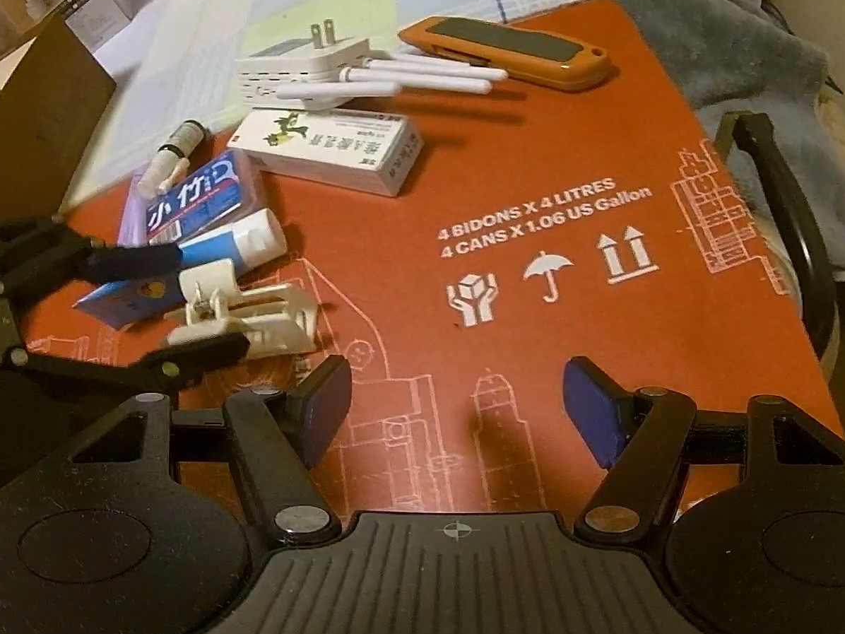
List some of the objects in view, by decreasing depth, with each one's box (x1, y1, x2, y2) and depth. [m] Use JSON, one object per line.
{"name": "small white bottle", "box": [136, 119, 208, 201], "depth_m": 0.322}
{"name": "orange handheld device", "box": [400, 17, 612, 92], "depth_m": 0.285}
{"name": "cardboard box", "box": [228, 109, 422, 196], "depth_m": 0.275}
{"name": "blue and white tube", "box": [180, 209, 288, 276], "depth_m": 0.272}
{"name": "white plastic clip", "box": [167, 259, 319, 358], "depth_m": 0.233}

